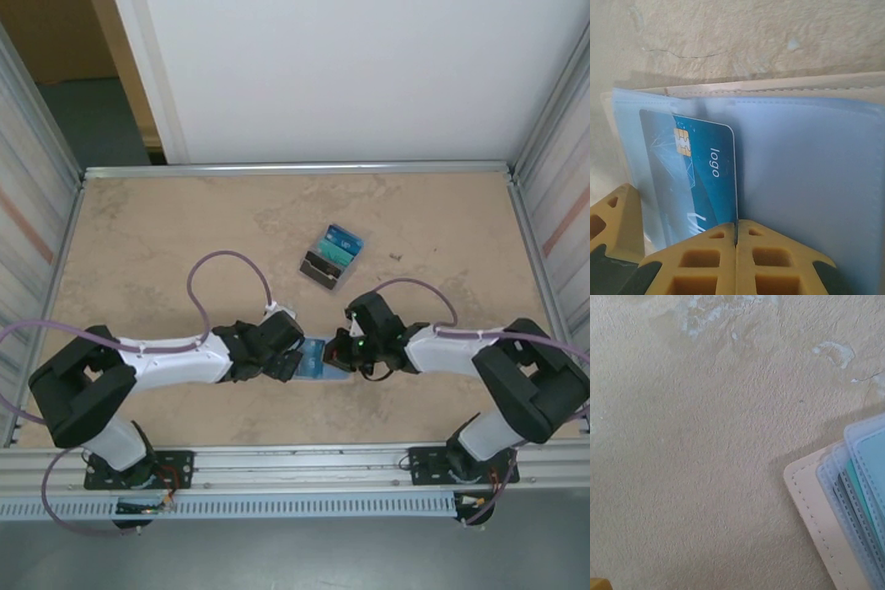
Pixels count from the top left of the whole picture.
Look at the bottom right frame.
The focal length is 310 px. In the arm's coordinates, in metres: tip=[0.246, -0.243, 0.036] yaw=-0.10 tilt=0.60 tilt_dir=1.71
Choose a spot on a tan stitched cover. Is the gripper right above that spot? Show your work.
Tan stitched cover: at (831, 552)
Where the gripper would land: (775, 574)
Gap right in the picture: about 0.020 m
Gap up in the picture: about 0.008 m
Picture right, in the arm's axes = (cos(yaw), sin(yaw)) = (cos(-0.10), sin(-0.10)) = (0.995, -0.100)
Picture up, in the arm's axes = (-sin(yaw), cos(yaw)) = (0.100, 0.995)
Move = gap right * picture right + gap up * picture up = 0.020 * (0.995, -0.100) + 0.008 * (0.100, 0.995) = (0.021, 0.006) m
Goal = tip + move = (0.246, -0.243) + (0.021, 0.006) = (0.267, -0.237) m
Length of the move = sqrt(0.021^2 + 0.006^2) = 0.022 m
Lined up (within 0.02 m)? 0.022 >= 0.02, so no
